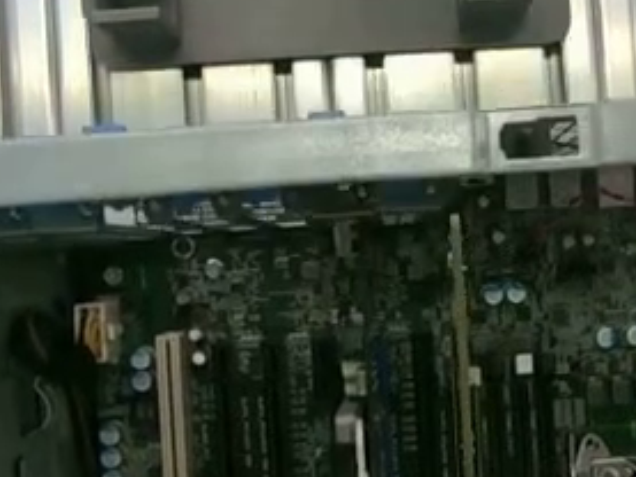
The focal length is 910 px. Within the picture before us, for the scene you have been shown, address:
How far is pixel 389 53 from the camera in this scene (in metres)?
0.396

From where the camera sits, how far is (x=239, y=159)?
0.231m

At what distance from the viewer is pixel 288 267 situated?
381 millimetres

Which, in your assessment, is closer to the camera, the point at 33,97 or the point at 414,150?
the point at 414,150

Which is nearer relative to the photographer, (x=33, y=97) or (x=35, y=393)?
(x=35, y=393)

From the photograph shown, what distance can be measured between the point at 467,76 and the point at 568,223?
80 mm

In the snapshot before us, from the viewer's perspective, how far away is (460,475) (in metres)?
0.367

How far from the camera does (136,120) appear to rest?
1.334ft

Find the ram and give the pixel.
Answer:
(458, 361)

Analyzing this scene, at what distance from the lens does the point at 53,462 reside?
14.06 inches

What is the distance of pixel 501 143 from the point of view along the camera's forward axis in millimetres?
226

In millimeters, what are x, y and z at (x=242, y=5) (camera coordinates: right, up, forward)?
(-32, 101, 398)

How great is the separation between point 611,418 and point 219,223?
0.180m

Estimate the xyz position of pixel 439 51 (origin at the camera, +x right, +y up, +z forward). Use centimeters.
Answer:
(5.3, 8.2, 39.4)

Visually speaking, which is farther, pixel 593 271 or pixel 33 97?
pixel 33 97

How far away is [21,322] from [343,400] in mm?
125

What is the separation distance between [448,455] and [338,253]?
9.5 centimetres

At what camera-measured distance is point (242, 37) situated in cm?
39.8
